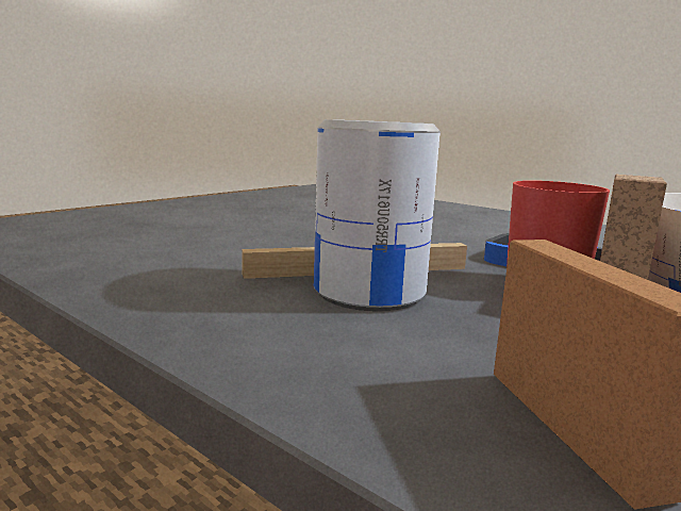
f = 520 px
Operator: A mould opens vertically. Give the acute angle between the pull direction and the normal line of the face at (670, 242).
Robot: 81 deg
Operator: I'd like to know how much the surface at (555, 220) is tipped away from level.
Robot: 87 deg
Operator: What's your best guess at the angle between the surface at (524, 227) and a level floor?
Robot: 87 deg
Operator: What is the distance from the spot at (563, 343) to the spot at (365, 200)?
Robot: 137 millimetres
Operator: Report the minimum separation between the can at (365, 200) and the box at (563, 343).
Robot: 84 millimetres
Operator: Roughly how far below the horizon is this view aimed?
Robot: 15 deg
